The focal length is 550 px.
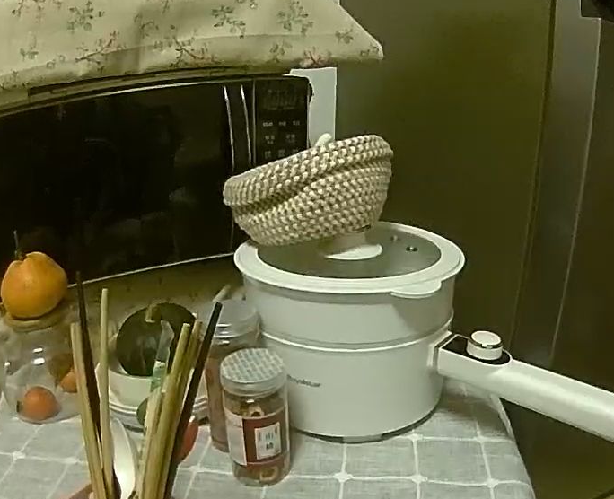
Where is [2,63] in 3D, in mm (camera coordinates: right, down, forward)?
(-341, -239, 541)

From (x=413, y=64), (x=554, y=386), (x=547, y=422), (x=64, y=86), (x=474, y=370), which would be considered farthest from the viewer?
(x=413, y=64)

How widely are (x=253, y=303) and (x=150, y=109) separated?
0.301 m

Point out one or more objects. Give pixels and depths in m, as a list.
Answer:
- spice jar [259,415]: 0.455 m
- white electric pot [363,352]: 0.492 m

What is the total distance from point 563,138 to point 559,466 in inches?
19.14

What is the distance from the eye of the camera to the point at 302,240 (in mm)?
552

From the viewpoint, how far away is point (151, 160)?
672 mm

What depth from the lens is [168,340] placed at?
0.570 m

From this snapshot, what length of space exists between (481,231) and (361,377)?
1.025ft

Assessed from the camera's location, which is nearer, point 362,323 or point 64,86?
point 362,323

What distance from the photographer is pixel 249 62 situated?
66.8 cm

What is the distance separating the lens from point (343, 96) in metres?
1.049

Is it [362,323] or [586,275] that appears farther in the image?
[586,275]

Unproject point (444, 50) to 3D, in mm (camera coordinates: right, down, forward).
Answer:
(183, -297, 747)

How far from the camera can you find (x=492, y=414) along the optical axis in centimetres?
57.4

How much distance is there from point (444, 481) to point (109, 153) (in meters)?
0.535

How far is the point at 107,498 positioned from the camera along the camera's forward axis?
0.342 metres

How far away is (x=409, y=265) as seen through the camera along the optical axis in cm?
54.2
